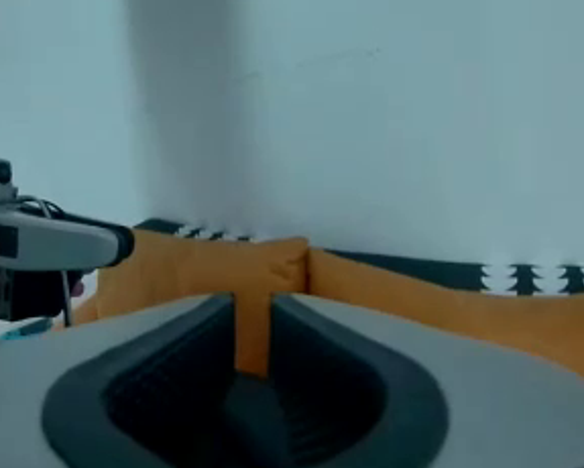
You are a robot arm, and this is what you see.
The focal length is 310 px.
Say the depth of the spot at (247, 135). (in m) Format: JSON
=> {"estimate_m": 0.445}
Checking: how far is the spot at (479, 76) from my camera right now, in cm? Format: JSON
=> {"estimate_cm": 26.5}
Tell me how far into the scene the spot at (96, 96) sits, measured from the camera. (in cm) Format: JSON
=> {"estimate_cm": 54.2}
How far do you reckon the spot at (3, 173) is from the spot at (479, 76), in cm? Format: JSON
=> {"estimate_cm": 46.6}
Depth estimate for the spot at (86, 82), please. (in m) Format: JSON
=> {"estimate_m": 0.531}
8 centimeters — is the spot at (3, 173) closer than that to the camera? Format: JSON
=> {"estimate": false}
